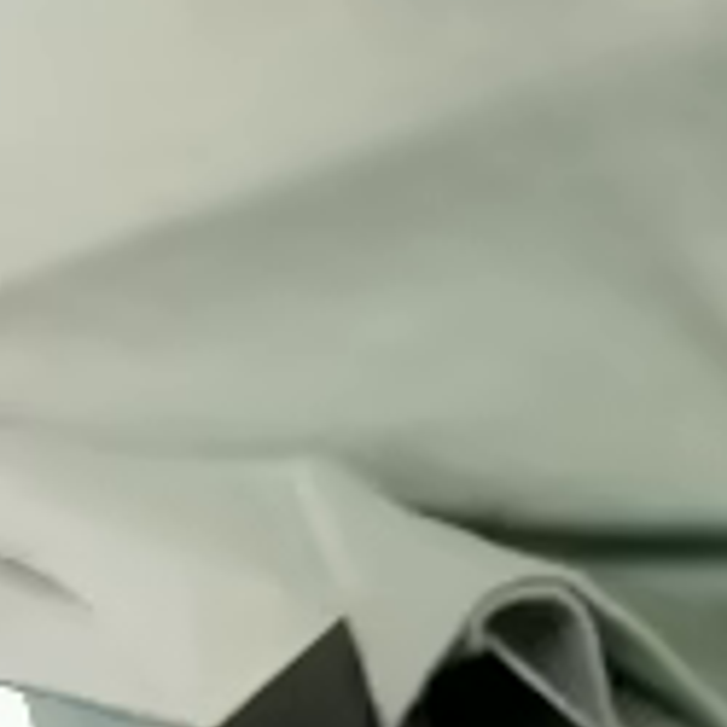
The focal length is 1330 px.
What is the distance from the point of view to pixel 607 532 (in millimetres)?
238

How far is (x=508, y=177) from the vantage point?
0.23 metres

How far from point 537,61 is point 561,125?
0.036 ft

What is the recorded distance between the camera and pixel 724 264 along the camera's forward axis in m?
0.21

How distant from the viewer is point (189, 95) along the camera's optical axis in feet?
0.90

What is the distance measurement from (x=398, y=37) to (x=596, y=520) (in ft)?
0.30

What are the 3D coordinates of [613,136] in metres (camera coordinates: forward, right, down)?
(0.216, 0.041, -0.037)

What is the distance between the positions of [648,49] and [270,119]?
0.08 metres

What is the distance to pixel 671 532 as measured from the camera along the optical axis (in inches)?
9.07

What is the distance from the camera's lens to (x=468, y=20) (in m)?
0.23

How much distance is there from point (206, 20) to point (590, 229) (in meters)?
0.09

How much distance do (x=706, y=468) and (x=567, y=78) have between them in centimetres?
6.9

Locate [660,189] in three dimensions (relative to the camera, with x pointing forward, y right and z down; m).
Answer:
(0.214, 0.048, -0.028)

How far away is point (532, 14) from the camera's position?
21.7 cm

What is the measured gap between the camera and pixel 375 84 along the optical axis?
0.789ft

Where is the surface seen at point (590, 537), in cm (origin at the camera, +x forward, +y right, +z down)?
(24.1, 4.1, 3.2)

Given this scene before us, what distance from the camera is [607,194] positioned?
220 mm

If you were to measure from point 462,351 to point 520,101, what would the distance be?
0.05m
